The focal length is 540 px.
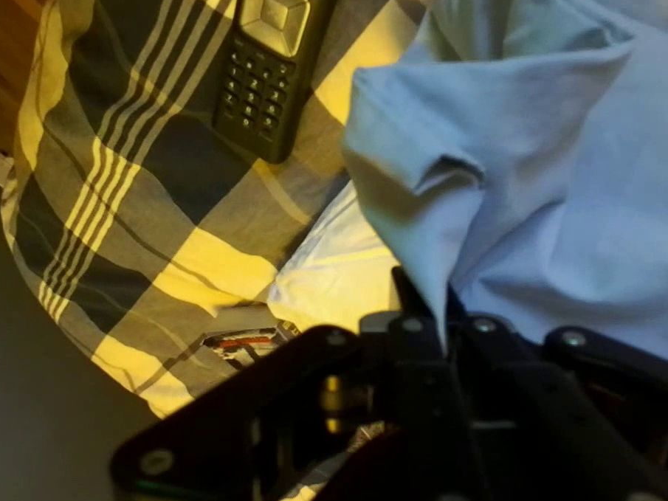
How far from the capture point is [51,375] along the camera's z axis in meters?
1.64

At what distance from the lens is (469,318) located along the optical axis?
134 mm

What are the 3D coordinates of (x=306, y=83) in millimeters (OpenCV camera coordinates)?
(-15, -93, 301)

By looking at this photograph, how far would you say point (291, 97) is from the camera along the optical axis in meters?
0.30

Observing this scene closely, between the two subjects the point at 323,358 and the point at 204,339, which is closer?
the point at 323,358

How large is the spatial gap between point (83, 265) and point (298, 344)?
1.629 ft

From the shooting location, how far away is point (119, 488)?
0.08 m

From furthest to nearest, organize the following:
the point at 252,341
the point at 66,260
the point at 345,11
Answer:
the point at 66,260
the point at 252,341
the point at 345,11

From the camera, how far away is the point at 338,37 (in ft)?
0.92

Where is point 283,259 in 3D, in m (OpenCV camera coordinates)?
(-0.038, 0.007, 0.409)

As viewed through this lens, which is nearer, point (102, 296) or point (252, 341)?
point (252, 341)

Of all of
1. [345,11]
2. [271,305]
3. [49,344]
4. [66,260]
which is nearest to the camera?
[345,11]

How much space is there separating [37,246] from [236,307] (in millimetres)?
258

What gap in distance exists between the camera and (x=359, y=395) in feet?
0.41

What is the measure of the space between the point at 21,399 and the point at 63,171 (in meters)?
1.40

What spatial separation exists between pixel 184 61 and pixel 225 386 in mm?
273

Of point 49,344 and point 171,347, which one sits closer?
point 171,347

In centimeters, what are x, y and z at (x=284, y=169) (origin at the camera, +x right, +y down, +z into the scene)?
(-3.3, -5.3, 35.4)

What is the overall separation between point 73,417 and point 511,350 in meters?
1.76

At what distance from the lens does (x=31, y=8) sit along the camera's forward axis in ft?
4.54

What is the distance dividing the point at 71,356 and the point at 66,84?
1.50 metres

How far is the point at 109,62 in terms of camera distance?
0.36 meters

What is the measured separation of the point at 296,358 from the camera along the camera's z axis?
113 mm
